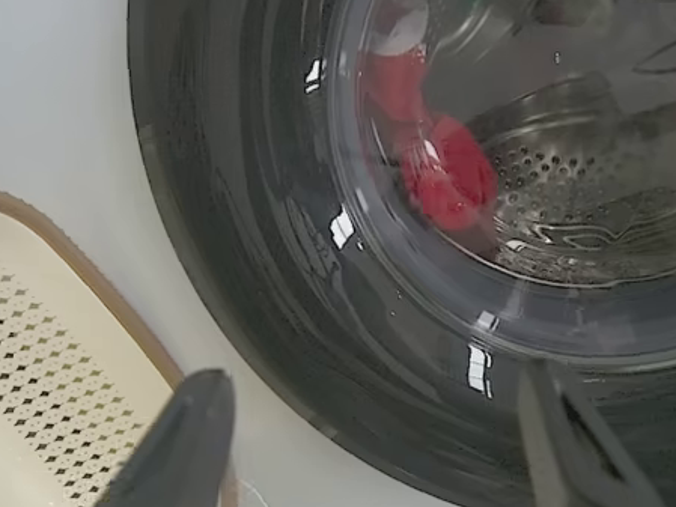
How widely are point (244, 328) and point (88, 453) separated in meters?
0.190

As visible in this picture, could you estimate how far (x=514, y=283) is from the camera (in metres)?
0.467

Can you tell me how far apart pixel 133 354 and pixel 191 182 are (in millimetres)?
159

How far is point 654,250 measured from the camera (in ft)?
1.375

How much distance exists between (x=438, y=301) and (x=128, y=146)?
20.1 centimetres

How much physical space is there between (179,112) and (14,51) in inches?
4.61

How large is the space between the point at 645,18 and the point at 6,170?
1.229 feet

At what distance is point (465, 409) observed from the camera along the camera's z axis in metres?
0.418

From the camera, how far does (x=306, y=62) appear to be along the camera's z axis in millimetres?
386

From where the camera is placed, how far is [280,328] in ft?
1.353

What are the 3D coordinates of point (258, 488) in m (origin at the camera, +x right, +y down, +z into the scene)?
(-0.058, 0.171, 0.542)

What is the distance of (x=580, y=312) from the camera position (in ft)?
1.449

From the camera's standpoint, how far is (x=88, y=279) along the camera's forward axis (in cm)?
47.5

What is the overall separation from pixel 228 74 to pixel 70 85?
0.111 m

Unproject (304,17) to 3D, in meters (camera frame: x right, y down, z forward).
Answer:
(-0.017, -0.118, 0.373)

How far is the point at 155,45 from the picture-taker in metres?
0.362

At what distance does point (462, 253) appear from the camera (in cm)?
46.8

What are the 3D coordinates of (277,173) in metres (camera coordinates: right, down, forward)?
(-0.032, -0.041, 0.389)
